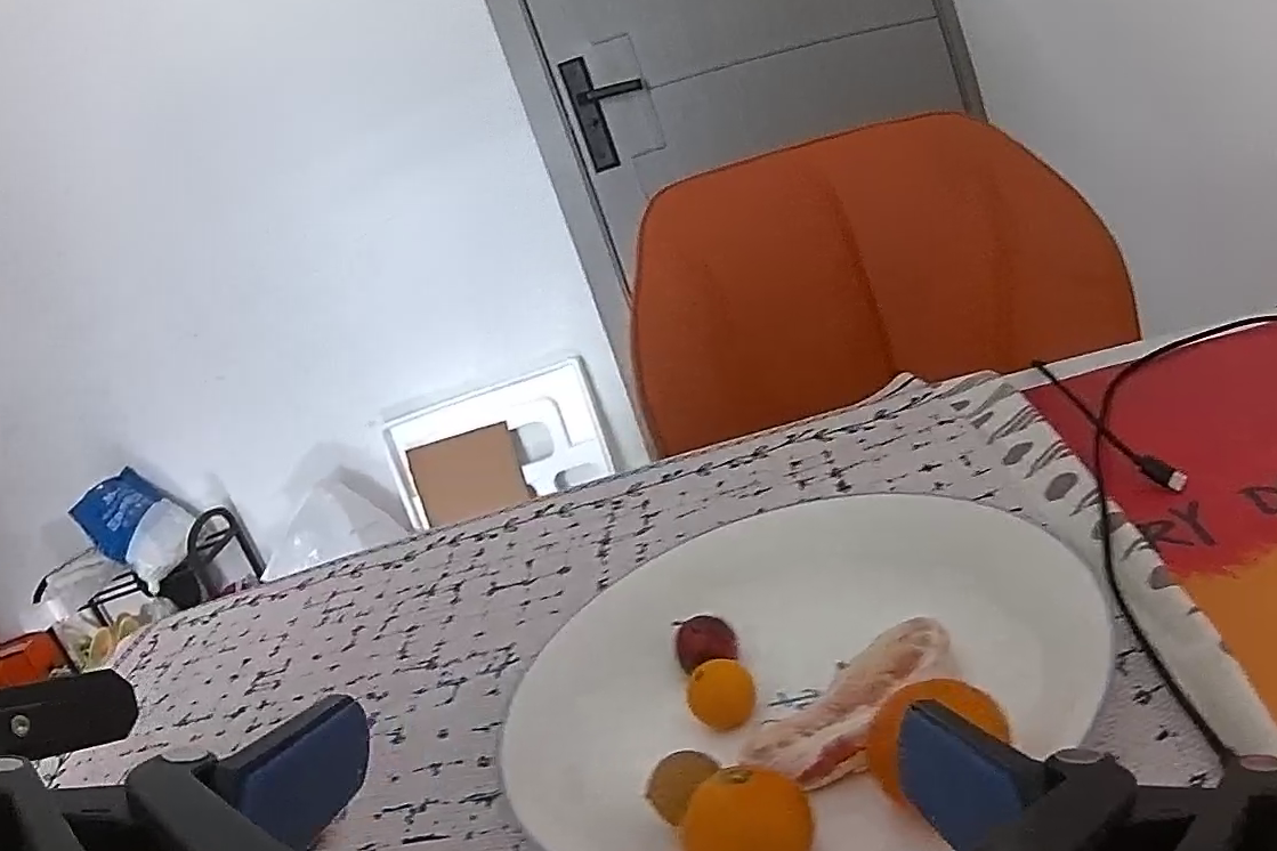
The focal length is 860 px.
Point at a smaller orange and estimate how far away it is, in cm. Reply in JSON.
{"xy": [720, 693], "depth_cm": 29.0}
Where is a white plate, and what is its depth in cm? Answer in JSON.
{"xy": [816, 578], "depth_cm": 33.9}
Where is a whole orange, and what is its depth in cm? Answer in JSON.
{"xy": [746, 832], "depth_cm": 21.5}
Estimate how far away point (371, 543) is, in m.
1.710
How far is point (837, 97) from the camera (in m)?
1.512
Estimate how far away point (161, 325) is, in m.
1.754
